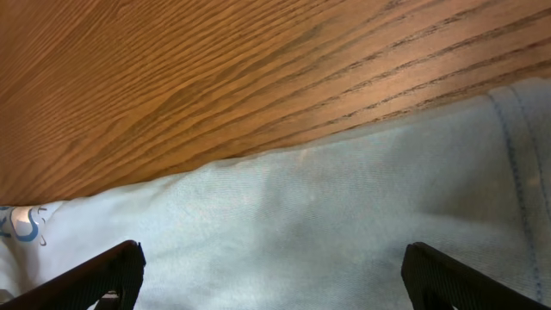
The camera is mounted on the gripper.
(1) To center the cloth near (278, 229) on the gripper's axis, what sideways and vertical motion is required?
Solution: Right: 3 millimetres, down: 40 millimetres.
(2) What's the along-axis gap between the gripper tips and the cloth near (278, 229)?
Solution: 63 millimetres.
